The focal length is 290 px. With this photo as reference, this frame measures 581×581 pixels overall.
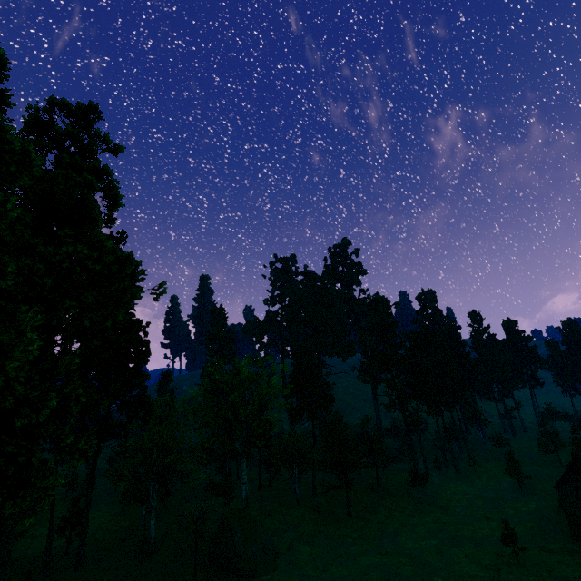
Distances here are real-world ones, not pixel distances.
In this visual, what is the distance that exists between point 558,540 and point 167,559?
44.8 metres

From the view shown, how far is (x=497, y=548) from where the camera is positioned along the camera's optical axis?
32.1m

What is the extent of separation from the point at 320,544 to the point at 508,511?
1054 inches

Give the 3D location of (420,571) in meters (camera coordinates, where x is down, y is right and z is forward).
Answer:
(28.37, 13.15, 29.33)

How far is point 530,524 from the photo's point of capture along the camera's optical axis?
36.4 meters

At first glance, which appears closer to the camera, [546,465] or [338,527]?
[338,527]

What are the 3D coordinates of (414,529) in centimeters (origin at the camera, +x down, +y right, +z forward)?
(3181, 1648, 3862)

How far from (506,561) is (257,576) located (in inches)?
1008

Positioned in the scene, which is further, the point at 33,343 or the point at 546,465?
the point at 546,465

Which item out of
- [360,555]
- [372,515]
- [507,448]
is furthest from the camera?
[507,448]

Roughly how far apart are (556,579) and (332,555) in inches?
829

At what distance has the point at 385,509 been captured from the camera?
43.6 meters

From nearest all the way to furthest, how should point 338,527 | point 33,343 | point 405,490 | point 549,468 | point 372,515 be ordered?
point 33,343
point 338,527
point 372,515
point 405,490
point 549,468

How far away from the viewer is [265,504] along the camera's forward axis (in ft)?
146

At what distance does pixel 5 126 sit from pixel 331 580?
136 feet

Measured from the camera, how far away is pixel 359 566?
3117cm

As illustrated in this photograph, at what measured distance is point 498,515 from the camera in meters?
39.6

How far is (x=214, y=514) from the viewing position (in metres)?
42.8

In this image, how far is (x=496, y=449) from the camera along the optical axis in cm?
6750

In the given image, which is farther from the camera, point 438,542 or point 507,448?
point 507,448

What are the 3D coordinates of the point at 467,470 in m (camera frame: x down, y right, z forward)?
(37.14, 36.39, 59.88)

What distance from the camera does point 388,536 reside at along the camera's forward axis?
122 ft

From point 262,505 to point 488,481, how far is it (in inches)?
1714
